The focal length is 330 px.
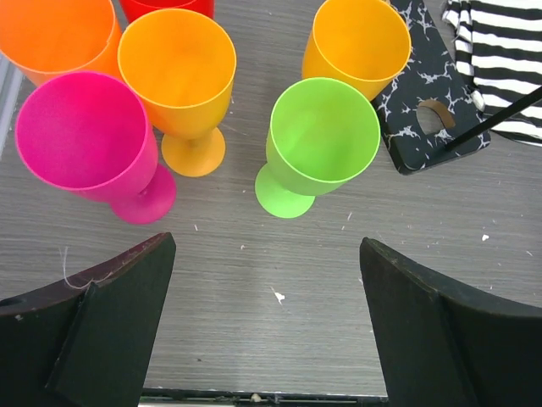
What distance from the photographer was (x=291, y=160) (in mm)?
353

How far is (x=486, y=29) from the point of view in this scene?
49.1cm

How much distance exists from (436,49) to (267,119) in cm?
26.3

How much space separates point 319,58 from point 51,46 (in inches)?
8.92

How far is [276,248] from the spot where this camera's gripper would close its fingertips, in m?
0.237

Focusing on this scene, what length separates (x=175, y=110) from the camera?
0.231m

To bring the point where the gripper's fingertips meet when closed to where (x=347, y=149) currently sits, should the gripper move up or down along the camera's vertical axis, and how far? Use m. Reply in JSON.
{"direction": "up", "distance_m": 0.065}

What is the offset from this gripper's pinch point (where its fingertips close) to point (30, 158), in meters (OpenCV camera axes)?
(-0.154, -0.047, 0.064)

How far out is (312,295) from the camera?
377 mm

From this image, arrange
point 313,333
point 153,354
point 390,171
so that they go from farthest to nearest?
point 390,171
point 313,333
point 153,354

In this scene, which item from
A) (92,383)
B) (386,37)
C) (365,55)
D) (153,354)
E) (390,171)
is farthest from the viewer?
(390,171)

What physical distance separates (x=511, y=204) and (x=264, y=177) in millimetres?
336

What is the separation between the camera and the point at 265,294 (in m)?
0.370

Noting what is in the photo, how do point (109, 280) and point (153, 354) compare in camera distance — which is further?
point (153, 354)

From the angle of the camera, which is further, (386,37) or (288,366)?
(288,366)

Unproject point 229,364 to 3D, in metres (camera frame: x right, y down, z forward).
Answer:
(-0.045, 0.168, 0.349)

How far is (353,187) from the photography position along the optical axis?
0.414m

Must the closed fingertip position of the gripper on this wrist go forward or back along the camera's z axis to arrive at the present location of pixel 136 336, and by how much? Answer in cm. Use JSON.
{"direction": "back", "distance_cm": 4.1}

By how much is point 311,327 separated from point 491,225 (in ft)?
0.901

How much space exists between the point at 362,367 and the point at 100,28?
42.4 cm

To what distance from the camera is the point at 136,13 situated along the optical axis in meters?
0.259

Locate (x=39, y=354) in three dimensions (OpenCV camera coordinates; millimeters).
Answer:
(-44, 28, 63)

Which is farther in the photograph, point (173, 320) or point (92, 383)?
point (173, 320)

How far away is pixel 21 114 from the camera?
8.34 inches

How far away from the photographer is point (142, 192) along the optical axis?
37.1 centimetres

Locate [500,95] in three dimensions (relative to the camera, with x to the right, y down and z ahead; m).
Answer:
(0.325, -0.155, 0.463)

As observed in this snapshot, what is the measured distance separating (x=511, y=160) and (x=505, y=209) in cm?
7.4
